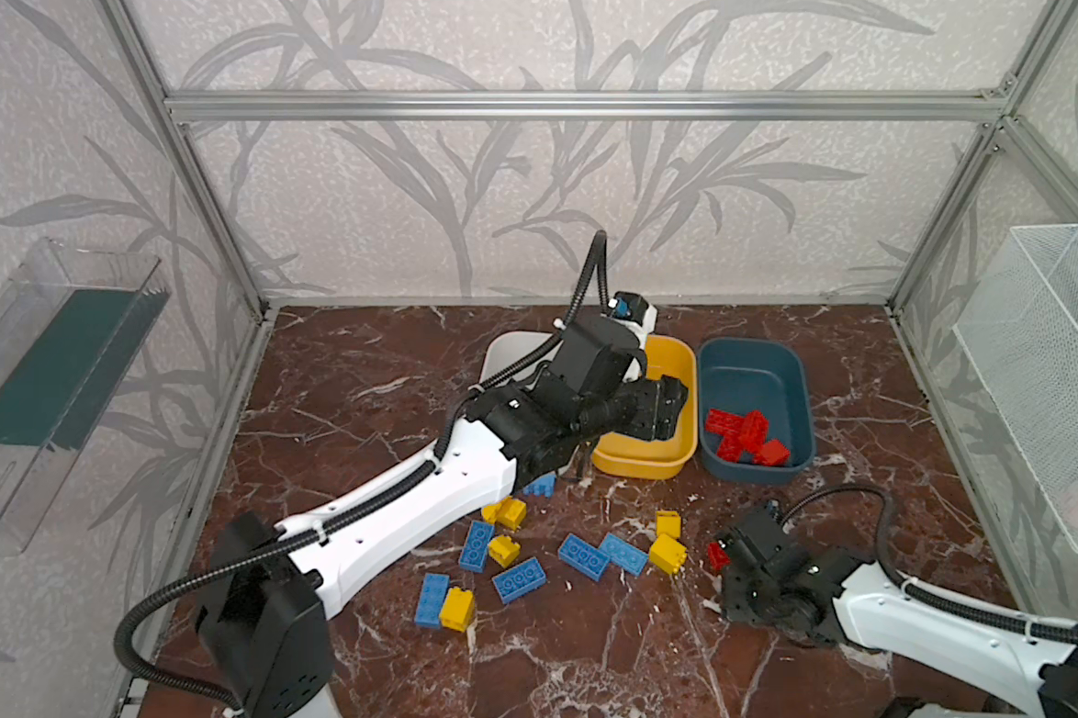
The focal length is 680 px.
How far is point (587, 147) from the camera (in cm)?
103.8
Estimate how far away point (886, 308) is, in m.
1.25
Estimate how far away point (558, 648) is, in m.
0.85
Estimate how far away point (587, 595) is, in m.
0.89
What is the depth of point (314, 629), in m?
0.43
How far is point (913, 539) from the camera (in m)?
0.95
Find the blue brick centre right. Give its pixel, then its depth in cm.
(614, 549), 93.0 cm
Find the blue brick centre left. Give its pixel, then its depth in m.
(580, 555), 0.907 m
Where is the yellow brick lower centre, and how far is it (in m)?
(667, 551), 0.903 m
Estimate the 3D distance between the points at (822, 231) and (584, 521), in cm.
64.9
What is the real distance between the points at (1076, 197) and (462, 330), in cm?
89.6
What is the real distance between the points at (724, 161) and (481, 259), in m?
0.44
